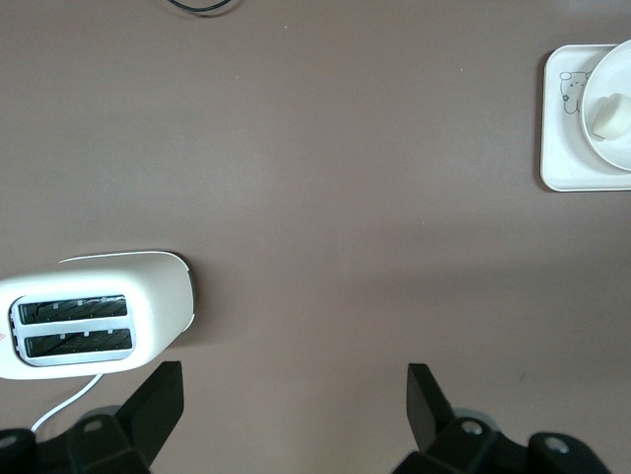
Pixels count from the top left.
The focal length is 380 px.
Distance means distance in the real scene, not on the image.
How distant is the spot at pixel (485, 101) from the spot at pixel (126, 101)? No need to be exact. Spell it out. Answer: five hundred fifty-five millimetres
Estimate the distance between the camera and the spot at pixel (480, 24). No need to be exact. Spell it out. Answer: five hundred eighty-one millimetres
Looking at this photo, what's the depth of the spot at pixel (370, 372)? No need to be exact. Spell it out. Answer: six hundred thirty-six millimetres
